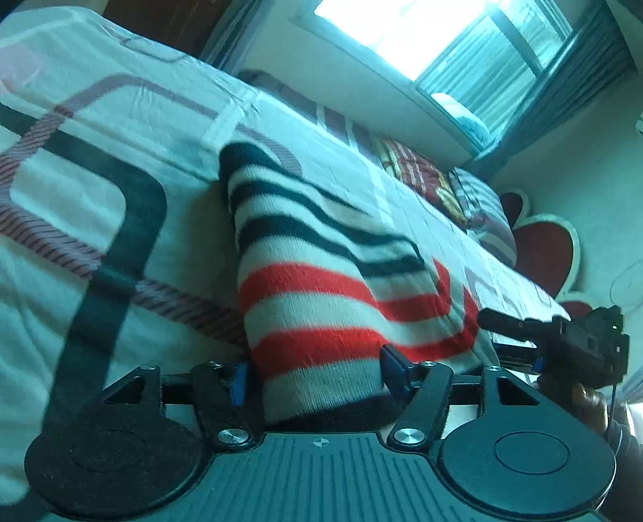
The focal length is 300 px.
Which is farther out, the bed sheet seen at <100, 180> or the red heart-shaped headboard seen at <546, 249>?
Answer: The red heart-shaped headboard.
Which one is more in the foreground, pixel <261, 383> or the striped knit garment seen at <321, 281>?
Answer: Pixel <261, 383>.
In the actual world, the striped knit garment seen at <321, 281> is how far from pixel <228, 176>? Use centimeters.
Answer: Roughly 9.1 centimeters.
